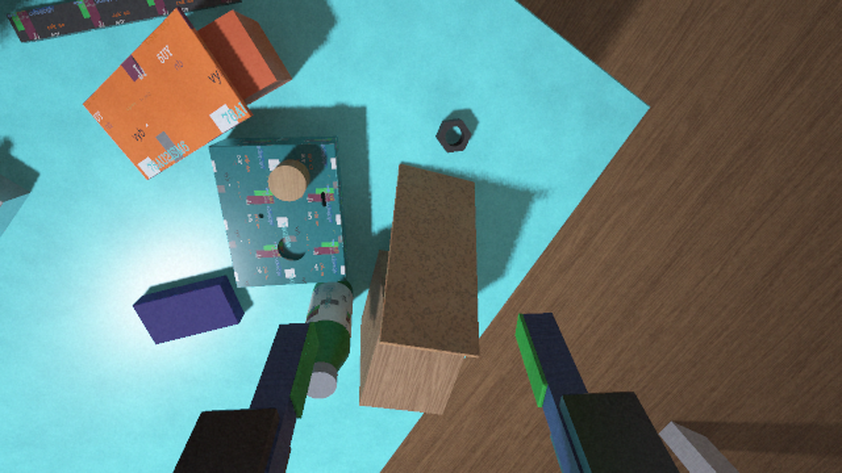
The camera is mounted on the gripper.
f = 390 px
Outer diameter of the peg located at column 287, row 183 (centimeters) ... 3 cm
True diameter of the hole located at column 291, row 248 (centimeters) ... 3 cm
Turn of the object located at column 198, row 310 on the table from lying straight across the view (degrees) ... 12°
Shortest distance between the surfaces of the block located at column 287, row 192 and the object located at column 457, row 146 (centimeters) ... 10 cm
